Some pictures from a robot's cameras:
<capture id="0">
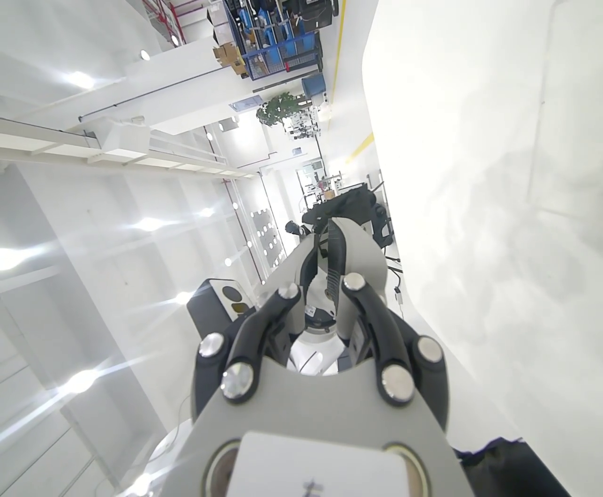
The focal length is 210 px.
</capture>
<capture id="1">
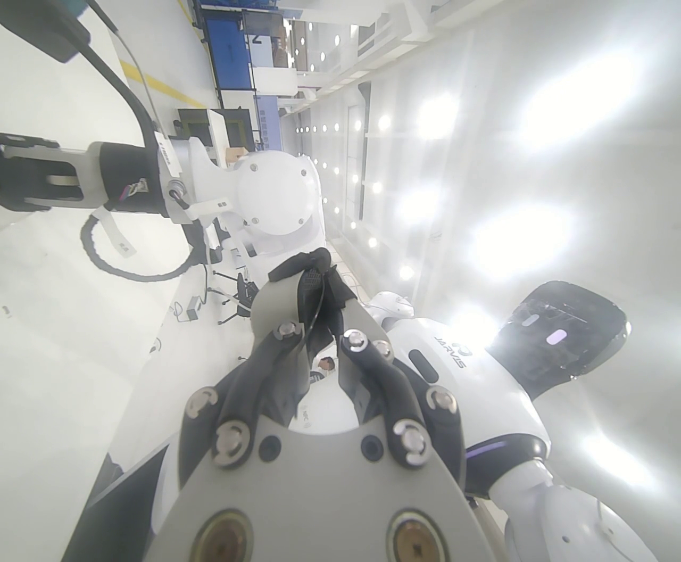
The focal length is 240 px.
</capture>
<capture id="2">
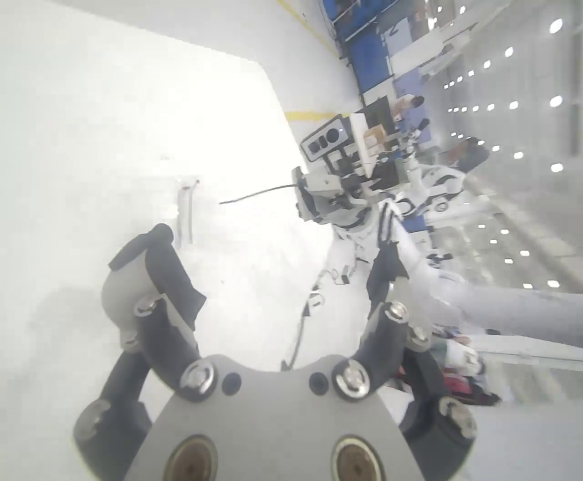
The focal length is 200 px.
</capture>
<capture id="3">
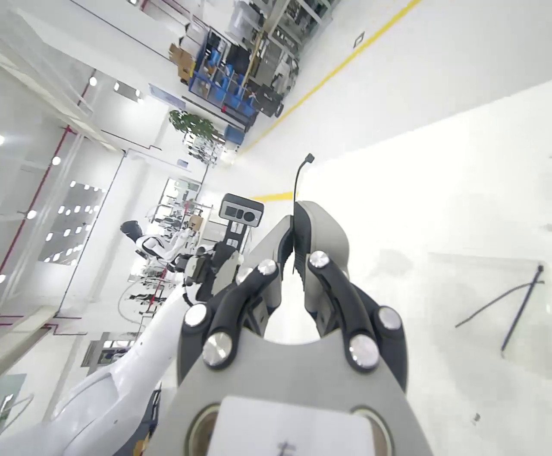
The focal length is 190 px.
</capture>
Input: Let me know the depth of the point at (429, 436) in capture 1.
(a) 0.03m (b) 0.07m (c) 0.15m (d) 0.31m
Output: b
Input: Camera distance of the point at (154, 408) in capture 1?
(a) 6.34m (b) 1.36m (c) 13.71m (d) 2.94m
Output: b
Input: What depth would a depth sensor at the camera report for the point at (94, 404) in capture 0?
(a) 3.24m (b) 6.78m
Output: a
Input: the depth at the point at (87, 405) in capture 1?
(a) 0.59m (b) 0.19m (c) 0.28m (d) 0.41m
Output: c
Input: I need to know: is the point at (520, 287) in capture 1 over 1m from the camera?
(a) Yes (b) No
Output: a
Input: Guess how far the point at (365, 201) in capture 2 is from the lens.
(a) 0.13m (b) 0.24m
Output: b
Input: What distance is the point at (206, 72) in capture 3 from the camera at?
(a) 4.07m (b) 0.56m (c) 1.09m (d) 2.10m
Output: a
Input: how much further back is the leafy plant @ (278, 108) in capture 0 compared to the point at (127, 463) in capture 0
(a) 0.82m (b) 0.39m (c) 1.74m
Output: c
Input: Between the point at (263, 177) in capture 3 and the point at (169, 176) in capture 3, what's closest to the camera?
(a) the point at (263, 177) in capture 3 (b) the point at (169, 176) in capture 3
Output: a
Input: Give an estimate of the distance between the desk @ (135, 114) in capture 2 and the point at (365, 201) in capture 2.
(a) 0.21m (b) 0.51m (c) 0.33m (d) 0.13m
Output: c
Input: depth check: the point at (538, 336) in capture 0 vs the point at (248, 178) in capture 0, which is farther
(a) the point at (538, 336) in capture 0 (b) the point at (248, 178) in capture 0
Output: b
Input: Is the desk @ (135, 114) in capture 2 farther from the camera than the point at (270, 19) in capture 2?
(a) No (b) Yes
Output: a
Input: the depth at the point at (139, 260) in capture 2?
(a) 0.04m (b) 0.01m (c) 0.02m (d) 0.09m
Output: d
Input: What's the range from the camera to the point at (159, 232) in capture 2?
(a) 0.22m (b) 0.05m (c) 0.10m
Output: c
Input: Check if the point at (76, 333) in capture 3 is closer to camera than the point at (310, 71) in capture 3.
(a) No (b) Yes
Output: a
